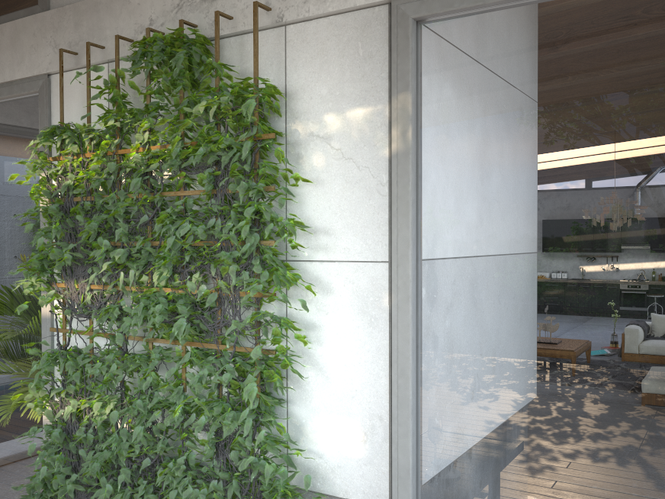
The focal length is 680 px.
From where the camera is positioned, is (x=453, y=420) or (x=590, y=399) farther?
(x=453, y=420)

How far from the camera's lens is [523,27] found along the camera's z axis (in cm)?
232

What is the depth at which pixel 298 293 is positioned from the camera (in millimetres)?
2768

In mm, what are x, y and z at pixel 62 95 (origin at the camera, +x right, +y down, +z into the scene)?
(-1335, -759, 3306)

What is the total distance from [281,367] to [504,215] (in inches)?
40.7

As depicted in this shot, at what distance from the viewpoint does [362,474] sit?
263cm

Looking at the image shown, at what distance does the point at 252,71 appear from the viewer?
9.42ft

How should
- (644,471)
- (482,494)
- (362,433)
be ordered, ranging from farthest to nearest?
(362,433) → (482,494) → (644,471)

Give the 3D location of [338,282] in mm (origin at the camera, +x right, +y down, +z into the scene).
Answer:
(22, 131, 2673)

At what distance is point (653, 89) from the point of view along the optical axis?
6.95 ft

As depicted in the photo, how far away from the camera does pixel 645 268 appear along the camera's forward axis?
2136 millimetres

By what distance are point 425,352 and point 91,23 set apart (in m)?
2.31

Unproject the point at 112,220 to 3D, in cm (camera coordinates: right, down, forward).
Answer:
(-101, -13, 308)

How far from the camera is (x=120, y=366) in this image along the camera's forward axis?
2949 millimetres

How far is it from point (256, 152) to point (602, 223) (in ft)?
4.26

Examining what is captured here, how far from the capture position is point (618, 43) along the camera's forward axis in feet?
7.11

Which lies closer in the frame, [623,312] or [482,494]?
[623,312]

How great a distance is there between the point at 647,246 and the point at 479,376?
0.71 metres

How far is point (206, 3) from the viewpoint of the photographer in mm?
2951

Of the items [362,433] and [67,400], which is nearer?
[362,433]

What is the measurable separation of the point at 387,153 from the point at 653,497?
1444 mm

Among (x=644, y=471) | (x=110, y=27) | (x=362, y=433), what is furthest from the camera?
(x=110, y=27)

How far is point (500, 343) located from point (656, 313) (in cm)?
50
